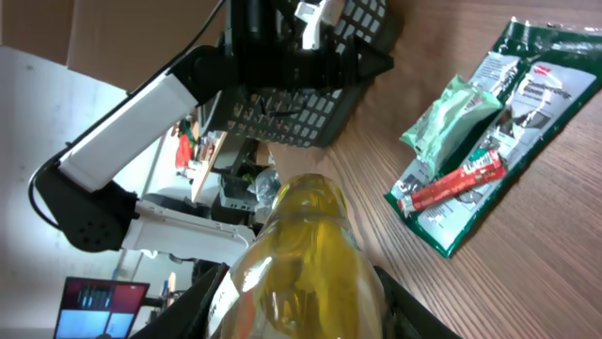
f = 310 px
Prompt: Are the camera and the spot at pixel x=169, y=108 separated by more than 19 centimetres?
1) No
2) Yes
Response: 2

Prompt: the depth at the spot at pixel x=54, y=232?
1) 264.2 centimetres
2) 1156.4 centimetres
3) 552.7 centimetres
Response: 1

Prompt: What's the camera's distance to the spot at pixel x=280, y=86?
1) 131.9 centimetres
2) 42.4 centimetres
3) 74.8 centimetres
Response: 2

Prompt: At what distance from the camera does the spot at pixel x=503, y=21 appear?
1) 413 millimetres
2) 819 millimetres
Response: 1

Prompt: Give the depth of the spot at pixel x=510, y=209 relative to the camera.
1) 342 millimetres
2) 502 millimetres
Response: 1

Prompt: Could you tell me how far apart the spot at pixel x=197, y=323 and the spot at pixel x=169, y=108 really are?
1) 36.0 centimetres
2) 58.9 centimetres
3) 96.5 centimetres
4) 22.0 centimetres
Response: 1

